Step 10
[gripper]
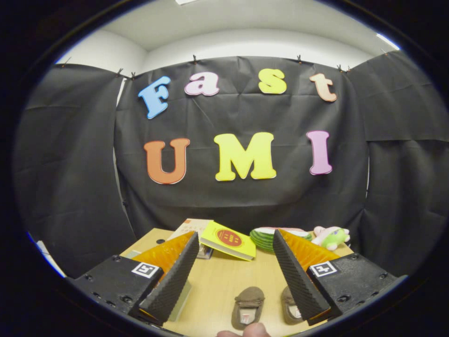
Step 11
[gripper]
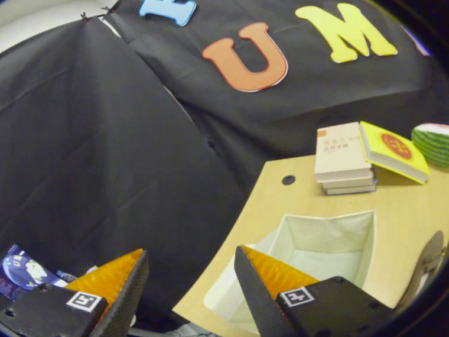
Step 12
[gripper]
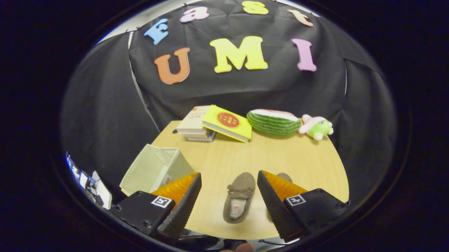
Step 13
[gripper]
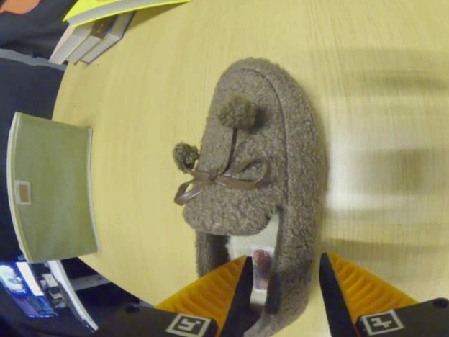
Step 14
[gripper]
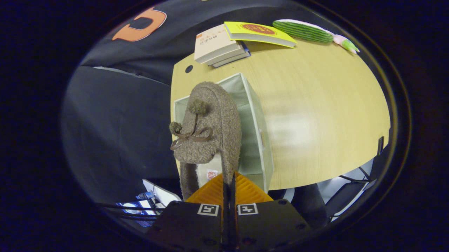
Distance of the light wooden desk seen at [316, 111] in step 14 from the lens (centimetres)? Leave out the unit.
26.8
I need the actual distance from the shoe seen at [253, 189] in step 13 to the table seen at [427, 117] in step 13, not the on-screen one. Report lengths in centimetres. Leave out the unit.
14.7
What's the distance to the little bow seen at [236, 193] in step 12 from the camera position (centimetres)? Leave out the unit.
29.2
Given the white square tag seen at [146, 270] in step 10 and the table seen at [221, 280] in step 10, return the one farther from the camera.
table
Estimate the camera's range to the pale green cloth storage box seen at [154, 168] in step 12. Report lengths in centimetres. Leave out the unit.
45.3
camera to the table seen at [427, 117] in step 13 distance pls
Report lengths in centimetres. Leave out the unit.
12.7
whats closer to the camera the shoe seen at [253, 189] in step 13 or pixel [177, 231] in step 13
shoe seen at [253, 189] in step 13
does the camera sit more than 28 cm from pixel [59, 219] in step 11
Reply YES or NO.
YES.
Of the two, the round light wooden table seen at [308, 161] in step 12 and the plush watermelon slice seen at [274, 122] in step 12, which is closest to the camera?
round light wooden table
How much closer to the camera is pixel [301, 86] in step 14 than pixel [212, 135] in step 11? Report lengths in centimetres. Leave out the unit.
79.3
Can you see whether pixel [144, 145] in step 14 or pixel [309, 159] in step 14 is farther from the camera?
pixel [144, 145] in step 14
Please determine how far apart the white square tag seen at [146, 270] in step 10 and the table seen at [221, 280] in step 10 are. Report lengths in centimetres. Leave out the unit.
57.5
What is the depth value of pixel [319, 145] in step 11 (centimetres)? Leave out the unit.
62.5
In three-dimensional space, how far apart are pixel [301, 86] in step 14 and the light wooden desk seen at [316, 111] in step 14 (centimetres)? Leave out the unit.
10.9
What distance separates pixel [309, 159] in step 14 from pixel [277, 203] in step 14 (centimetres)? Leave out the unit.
29.3
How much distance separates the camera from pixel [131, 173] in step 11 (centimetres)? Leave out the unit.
78.3
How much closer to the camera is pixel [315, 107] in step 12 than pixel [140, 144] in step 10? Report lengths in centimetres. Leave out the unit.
28.4
